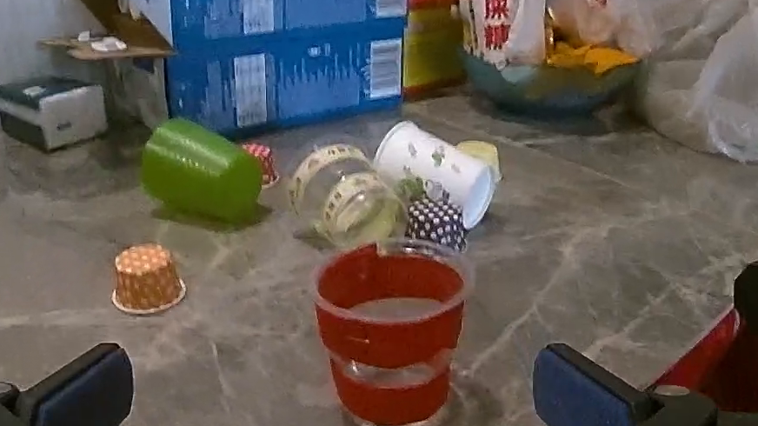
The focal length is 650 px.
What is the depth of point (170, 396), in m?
0.315
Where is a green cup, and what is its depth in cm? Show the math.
Location: (202, 172)
Opposite edges: (141, 152), (259, 196)
Apparent size = sqrt((259 - 141)^2 + (196 - 152)^2) = 126 px
Real size: about 10.1 cm
Depth = focal length * real size / apparent size = 650 * 10.1 / 126 = 52.1 cm
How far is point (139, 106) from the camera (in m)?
0.720
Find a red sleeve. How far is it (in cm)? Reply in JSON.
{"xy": [389, 340], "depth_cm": 25.9}
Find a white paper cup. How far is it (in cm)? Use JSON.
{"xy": [436, 172], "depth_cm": 46.7}
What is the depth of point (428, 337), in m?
0.262
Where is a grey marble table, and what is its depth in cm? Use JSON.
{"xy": [608, 255], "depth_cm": 43.8}
